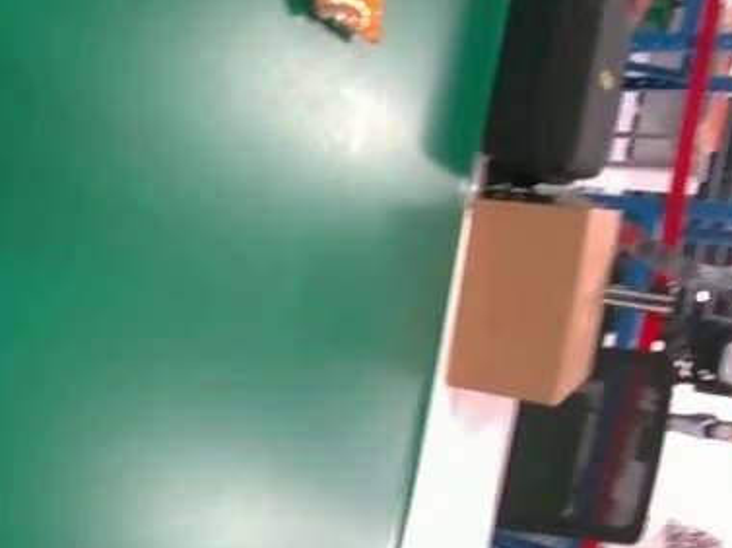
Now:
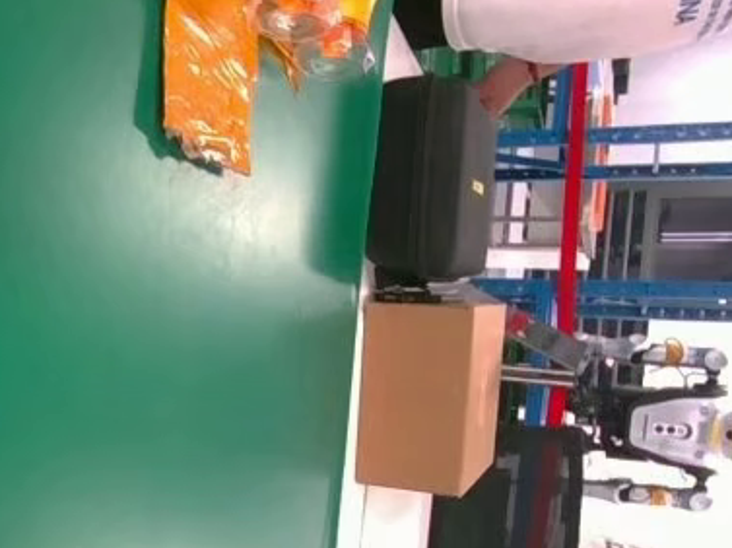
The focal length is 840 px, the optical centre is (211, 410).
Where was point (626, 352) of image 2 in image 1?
[729, 282]
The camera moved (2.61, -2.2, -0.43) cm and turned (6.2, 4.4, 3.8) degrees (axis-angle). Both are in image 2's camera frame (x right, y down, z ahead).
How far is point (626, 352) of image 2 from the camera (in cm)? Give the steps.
Same point in image 1: (729, 282)
Lens distortion: small
Without the rotation = (729, 282) rotated by (-6.2, -4.4, -3.8) degrees = (632, 347)
Disparity in x = 632 - 626 = 6 px, too small to triangulate
Estimated depth ≈ 320.2 cm
